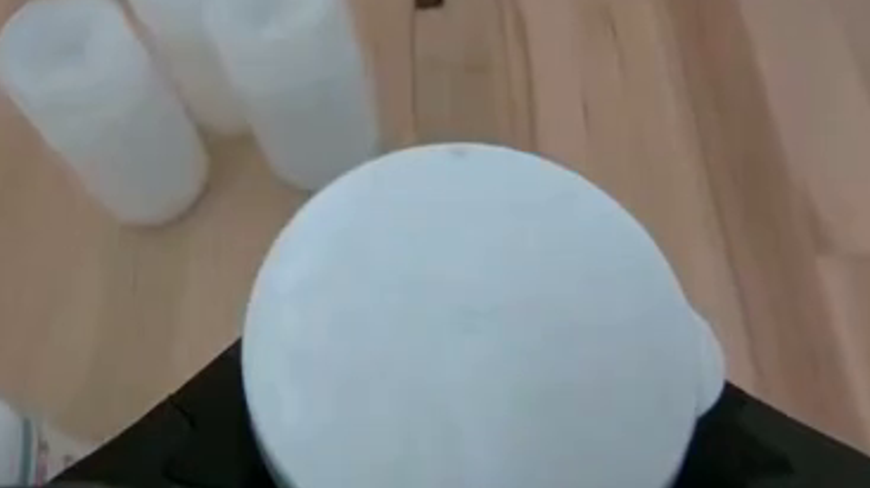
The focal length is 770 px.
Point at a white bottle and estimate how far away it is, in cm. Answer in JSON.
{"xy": [74, 69], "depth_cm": 17.3}
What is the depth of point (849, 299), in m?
0.32
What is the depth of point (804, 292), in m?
0.32
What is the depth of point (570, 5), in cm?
42.3
